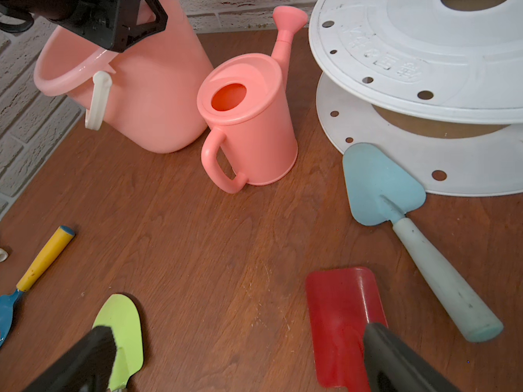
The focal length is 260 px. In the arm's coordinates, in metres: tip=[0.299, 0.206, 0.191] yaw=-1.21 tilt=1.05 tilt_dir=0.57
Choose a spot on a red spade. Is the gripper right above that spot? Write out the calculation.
Red spade: at (338, 316)
Going straight down, the gripper lands at: (308, 356)
Gap right in the picture ~ 0.032 m
Gap up in the picture ~ 0.028 m
Picture right, in the arm's axes = (cos(yaw), sin(yaw)) = (cos(-1.21), sin(-1.21)) = (0.353, -0.936)
Picture up, in the arm's axes = (-sin(yaw), cos(yaw)) = (0.936, 0.353)
Move = gap right * picture right + gap up * picture up = 0.032 * (0.353, -0.936) + 0.028 * (0.936, 0.353) = (0.038, -0.020) m
Target = tip + move = (0.299, 0.206) + (0.038, -0.020) = (0.337, 0.186) m
Distance to move = sqrt(0.038**2 + (-0.020)**2) = 0.043 m
Lined up (within 0.02 m)? 0.043 >= 0.02, so no
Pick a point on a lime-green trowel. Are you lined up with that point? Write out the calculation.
Lime-green trowel: at (122, 334)
Going straight down, the gripper lands at: (308, 356)
Gap right in the picture ~ -0.213 m
Gap up in the picture ~ 0.020 m
Picture right, in the arm's axes = (cos(yaw), sin(yaw)) = (cos(-1.21), sin(-1.21)) = (0.353, -0.936)
Picture up, in the arm's axes = (-sin(yaw), cos(yaw)) = (0.936, 0.353)
Move = gap right * picture right + gap up * picture up = -0.213 * (0.353, -0.936) + 0.020 * (0.936, 0.353) = (-0.056, 0.206) m
Target = tip + move = (0.299, 0.206) + (-0.056, 0.206) = (0.243, 0.412) m
Distance to move = sqrt((-0.056)**2 + 0.206**2) = 0.213 m
Lined up (within 0.02 m)? 0.213 >= 0.02, so no
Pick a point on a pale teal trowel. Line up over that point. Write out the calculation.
Pale teal trowel: at (380, 189)
Going straight down, the gripper lands at: (308, 356)
Gap right in the picture ~ 0.096 m
Gap up in the picture ~ 0.146 m
Picture right, in the arm's axes = (cos(yaw), sin(yaw)) = (cos(-1.21), sin(-1.21)) = (0.353, -0.936)
Picture up, in the arm's axes = (-sin(yaw), cos(yaw)) = (0.936, 0.353)
Move = gap right * picture right + gap up * picture up = 0.096 * (0.353, -0.936) + 0.146 * (0.936, 0.353) = (0.171, -0.038) m
Target = tip + move = (0.299, 0.206) + (0.171, -0.038) = (0.470, 0.168) m
Distance to move = sqrt(0.171**2 + (-0.038)**2) = 0.175 m
Lined up before moving (within 0.02 m)? 0.175 >= 0.02, so no
